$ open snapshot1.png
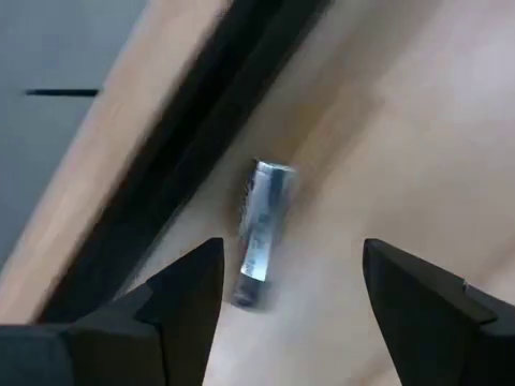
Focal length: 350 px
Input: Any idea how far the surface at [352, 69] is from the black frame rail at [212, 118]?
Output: It comes to 4.2cm.
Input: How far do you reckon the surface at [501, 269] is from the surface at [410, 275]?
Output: roughly 4.8cm
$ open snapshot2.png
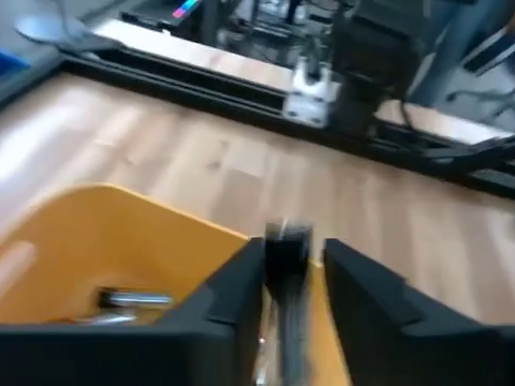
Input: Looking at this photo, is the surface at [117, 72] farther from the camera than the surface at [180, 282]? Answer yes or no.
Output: Yes.
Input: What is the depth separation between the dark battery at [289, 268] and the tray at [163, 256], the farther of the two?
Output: Just about 13.5cm.
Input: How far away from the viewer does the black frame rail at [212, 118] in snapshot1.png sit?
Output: The black frame rail at [212, 118] in snapshot1.png sits about 10.1cm away.
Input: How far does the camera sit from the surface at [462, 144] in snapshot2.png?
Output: It's about 42.5cm away.
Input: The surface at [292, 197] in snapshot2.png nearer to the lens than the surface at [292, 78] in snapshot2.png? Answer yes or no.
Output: Yes.
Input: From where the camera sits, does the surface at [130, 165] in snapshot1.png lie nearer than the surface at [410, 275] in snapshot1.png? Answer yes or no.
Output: No.
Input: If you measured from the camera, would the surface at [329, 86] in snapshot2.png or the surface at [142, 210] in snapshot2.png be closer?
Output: It's the surface at [142, 210] in snapshot2.png.
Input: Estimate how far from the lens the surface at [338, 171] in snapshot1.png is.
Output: Maybe 10.4cm.
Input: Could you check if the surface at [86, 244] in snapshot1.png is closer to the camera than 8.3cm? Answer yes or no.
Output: No.
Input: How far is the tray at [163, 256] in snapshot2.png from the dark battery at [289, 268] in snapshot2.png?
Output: approx 15.5cm
